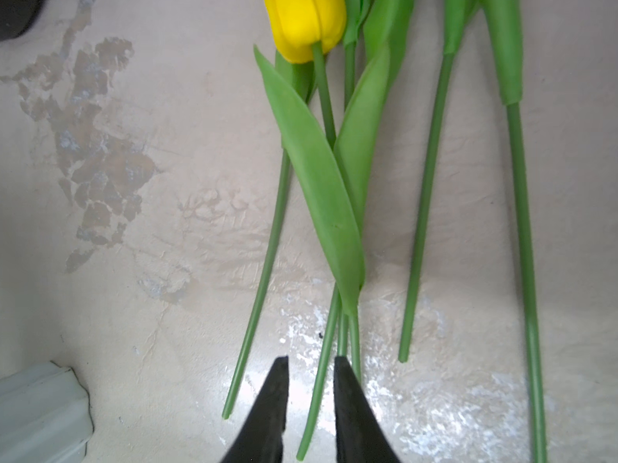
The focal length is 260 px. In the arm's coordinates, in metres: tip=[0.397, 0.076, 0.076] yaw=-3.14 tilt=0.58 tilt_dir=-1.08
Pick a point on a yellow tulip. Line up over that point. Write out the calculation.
Yellow tulip: at (308, 18)
Spot straight below the gripper: (338, 325)
Offset right in the picture ≈ -0.003 m
Offset up in the picture ≈ 0.132 m
Picture right, in the arm's axes = (cos(yaw), sin(yaw)) = (cos(-3.14), sin(-3.14)) = (-1.000, -0.002)
Picture up, in the arm's axes = (-sin(yaw), cos(yaw)) = (0.002, -1.000)
Move = offset right × picture right + offset up × picture up = -0.003 × (-1.000, -0.002) + 0.132 × (0.002, -1.000) = (0.003, -0.132) m
New position = tip + move = (0.397, 0.076) + (0.003, -0.132) = (0.400, -0.056) m
Length of the move = √(0.003² + (-0.132)²) = 0.132 m
Lined up before the move (within 0.02 m)? 0.132 ≥ 0.02, so no
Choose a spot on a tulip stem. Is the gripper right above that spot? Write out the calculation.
Tulip stem: at (420, 232)
Spot straight below the gripper: (338, 325)
Offset right in the picture ≈ 0.044 m
Offset up in the picture ≈ 0.049 m
Picture right, in the arm's axes = (cos(yaw), sin(yaw)) = (cos(-3.14), sin(-3.14)) = (-1.000, -0.002)
Picture up, in the arm's axes = (-sin(yaw), cos(yaw)) = (0.002, -1.000)
Move = offset right × picture right + offset up × picture up = 0.044 × (-1.000, -0.002) + 0.049 × (0.002, -1.000) = (-0.044, -0.049) m
New position = tip + move = (0.397, 0.076) + (-0.044, -0.049) = (0.353, 0.027) m
Length of the move = √((-0.044)² + (-0.049)²) = 0.066 m
Lined up (within 0.02 m)? 0.066 ≥ 0.02, so no
